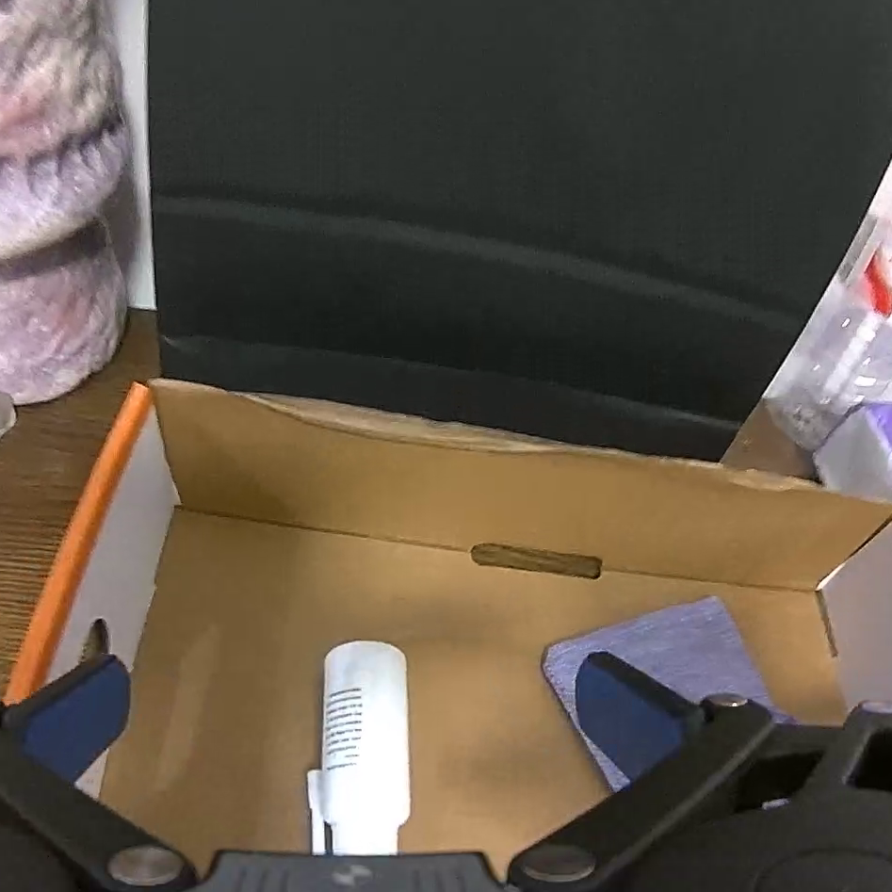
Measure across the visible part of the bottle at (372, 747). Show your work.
Actual size ≈ 2.9 cm
Endpoints: (320, 748), (409, 747)
Size in the image = √((409 − 320)² + (748 − 747)²) = 89 px
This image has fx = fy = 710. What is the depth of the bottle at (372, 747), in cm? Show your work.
Depth = focal length × actual size ÷ size in the image = 710 × 2.9 ÷ 89 = 23.1 cm
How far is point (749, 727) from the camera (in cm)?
8.4
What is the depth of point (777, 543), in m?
0.276
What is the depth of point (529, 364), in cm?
26.8
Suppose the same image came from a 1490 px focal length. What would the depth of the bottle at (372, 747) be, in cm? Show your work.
Depth = focal length × actual size ÷ size in the image = 1490 × 2.9 ÷ 89 = 48.6 cm
